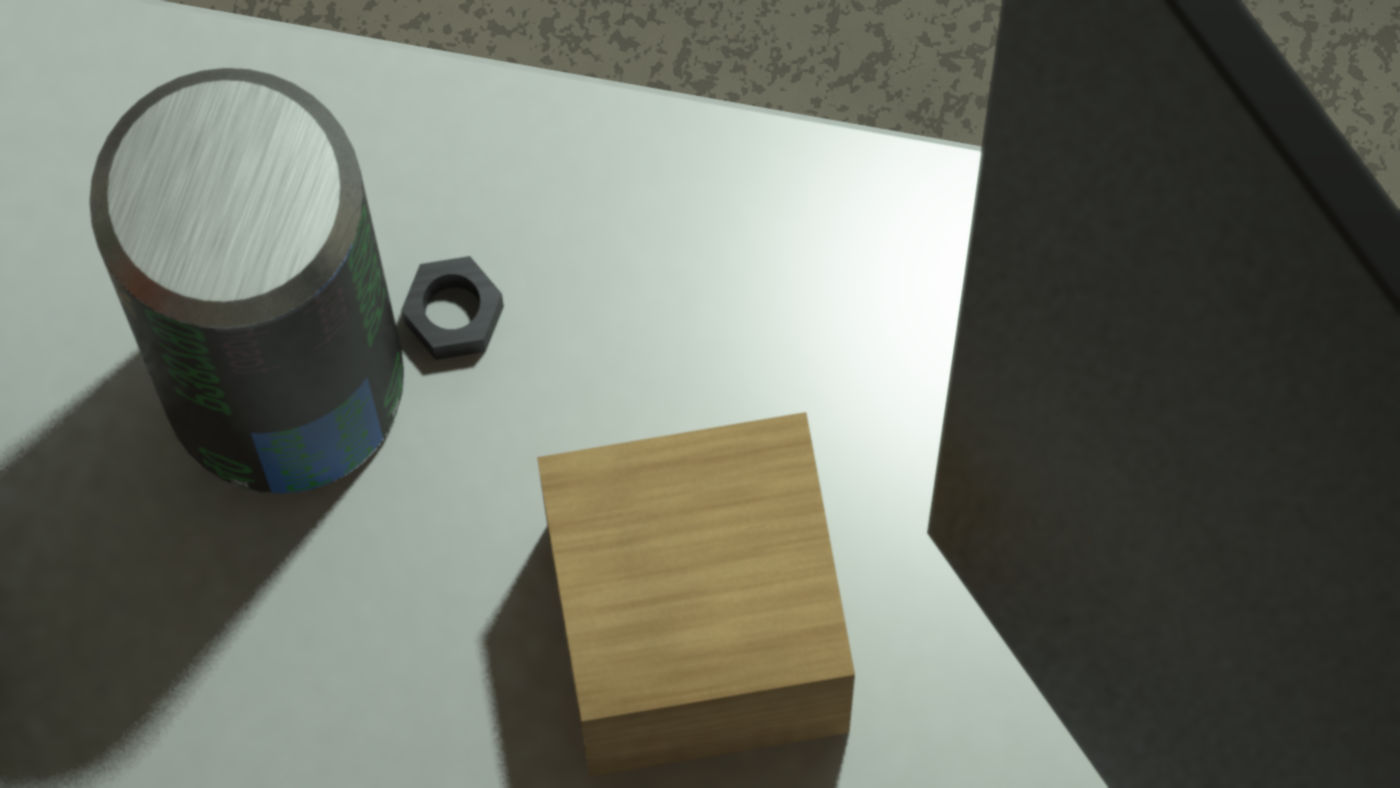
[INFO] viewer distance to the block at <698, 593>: 1.03 meters
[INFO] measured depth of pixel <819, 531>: 1.04 meters
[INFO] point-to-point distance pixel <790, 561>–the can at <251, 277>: 0.14 meters
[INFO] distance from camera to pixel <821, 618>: 1.03 meters
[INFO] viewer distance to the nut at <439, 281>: 1.11 meters
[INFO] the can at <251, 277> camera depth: 0.97 meters
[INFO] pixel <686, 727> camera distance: 1.05 meters
